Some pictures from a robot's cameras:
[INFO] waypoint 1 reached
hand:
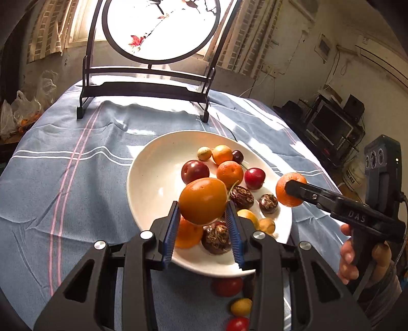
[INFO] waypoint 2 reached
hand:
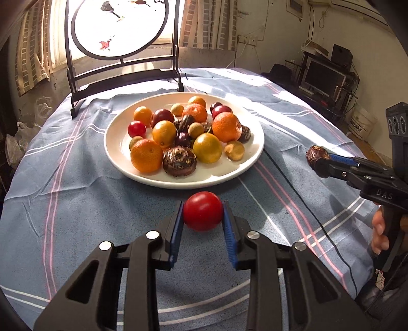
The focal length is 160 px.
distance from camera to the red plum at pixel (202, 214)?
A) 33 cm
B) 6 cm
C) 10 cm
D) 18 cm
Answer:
C
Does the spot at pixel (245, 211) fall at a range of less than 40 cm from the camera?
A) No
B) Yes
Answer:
B
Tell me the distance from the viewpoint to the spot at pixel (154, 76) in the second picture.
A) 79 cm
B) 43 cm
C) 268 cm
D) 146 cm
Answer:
B
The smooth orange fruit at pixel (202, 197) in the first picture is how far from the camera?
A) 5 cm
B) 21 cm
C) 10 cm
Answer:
C
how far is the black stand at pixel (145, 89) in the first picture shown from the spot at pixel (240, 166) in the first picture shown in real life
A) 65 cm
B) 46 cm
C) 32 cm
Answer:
C
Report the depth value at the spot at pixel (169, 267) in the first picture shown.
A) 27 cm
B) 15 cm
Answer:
B
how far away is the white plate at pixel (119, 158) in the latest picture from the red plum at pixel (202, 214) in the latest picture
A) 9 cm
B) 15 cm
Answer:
B
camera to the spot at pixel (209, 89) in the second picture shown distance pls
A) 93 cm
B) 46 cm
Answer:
B
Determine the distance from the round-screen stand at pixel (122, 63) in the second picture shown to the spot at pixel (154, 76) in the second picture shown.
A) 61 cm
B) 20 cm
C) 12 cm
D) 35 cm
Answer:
C
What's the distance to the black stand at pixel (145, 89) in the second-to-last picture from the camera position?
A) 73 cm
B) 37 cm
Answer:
B
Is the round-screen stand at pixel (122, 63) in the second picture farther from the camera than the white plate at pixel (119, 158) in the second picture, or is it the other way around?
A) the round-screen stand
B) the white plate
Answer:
A
